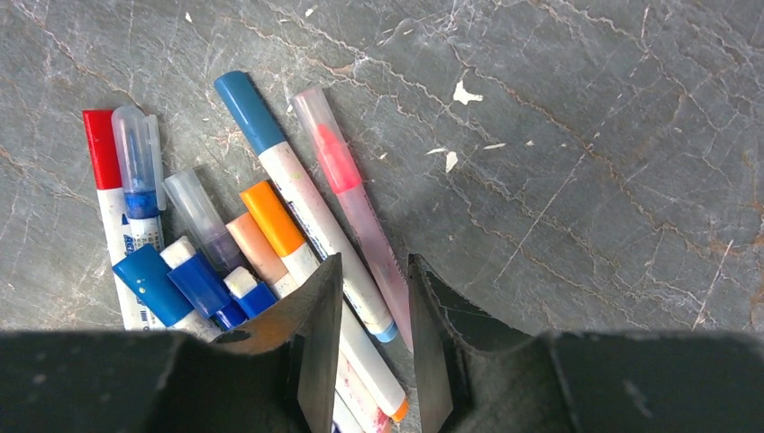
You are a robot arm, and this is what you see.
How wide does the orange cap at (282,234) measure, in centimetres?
1 centimetre.
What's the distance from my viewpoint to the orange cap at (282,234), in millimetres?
155 millimetres.
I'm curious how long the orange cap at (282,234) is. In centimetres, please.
3 centimetres.
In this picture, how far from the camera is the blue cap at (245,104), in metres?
0.14 metres.
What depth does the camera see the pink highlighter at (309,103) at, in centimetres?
14 centimetres.
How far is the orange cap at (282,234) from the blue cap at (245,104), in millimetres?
51 millimetres.
